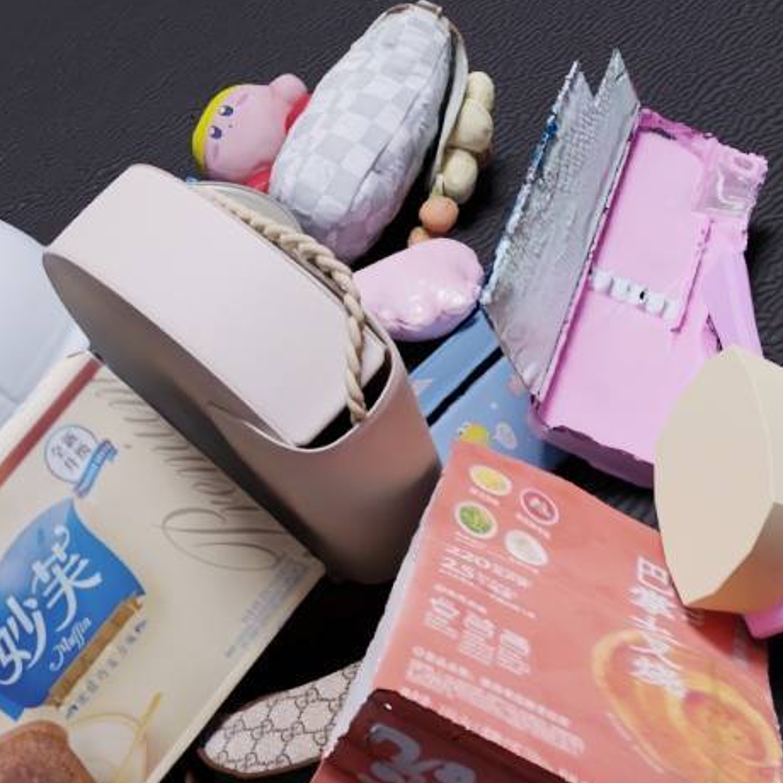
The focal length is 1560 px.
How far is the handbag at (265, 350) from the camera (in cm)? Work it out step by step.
Edges: (93, 200), (426, 509)
Actual size ≈ 21.8 cm
Apparent size = √((426 − 93)² + (509 − 200)²) = 454 px
Depth = focal length × actual size / apparent size = 1560 × 21.8 / 454 = 74.9 cm
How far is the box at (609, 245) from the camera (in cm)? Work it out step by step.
Edges: (620, 53), (620, 479)
Actual size ≈ 22.8 cm
Apparent size = 479 − 53 = 426 px
Depth = focal length × actual size / apparent size = 1560 × 22.8 / 426 = 83.5 cm
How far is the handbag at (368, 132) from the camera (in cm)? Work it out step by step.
Edges: (458, 28), (299, 220)
Actual size ≈ 15.9 cm
Apparent size = √((458 − 299)² + (220 − 28)²) = 249 px
Depth = focal length × actual size / apparent size = 1560 × 15.9 / 249 = 99.6 cm
